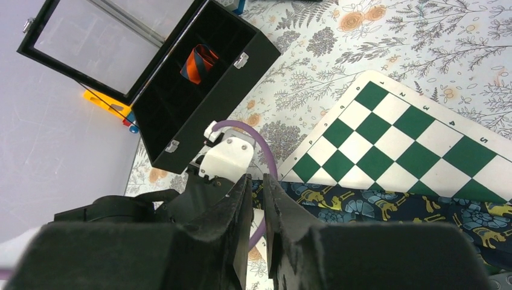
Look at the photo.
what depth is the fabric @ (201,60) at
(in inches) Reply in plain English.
The range from the camera to the fabric @ (201,60) is 21.9 in.
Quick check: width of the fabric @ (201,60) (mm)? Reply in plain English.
Side to side, the width of the fabric @ (201,60) is about 51 mm.
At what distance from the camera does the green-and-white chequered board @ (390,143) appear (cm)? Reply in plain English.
From the viewpoint of this photo, the green-and-white chequered board @ (390,143) is 35.8 cm away.
